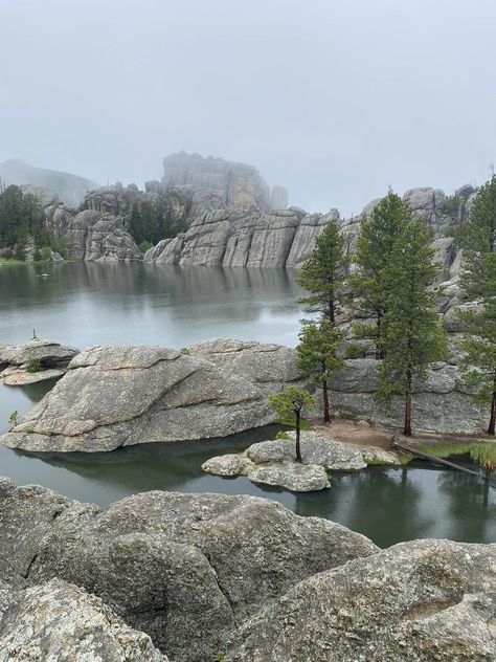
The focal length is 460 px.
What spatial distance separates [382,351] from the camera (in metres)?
44.8

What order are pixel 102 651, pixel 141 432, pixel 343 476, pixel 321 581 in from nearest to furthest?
pixel 102 651 < pixel 321 581 < pixel 343 476 < pixel 141 432

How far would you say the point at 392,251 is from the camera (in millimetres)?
42812

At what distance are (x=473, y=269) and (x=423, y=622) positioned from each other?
5792 cm

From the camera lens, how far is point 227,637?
11.7 meters

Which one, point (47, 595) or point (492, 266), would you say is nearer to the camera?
point (47, 595)

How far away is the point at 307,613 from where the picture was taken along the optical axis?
9.52m

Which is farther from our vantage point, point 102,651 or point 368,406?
point 368,406

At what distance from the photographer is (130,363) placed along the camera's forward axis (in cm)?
4016

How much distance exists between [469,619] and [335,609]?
2416mm

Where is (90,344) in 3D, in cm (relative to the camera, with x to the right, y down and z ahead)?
(-2485, 206, 7319)

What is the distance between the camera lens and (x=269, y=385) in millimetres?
44531

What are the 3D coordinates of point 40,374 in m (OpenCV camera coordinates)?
(-24.60, 5.14, 54.94)

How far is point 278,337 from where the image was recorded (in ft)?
252

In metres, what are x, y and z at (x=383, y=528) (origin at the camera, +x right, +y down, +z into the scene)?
(7.92, 11.53, 27.11)

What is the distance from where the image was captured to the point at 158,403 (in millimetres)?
39594

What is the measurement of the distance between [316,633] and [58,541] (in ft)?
24.9

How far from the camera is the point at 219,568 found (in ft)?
41.3

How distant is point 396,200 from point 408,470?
1042 inches

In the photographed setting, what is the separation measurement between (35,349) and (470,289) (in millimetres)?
54179

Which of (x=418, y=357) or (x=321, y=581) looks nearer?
(x=321, y=581)

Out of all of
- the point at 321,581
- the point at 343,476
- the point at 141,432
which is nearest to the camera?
the point at 321,581

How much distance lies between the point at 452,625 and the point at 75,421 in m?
33.7
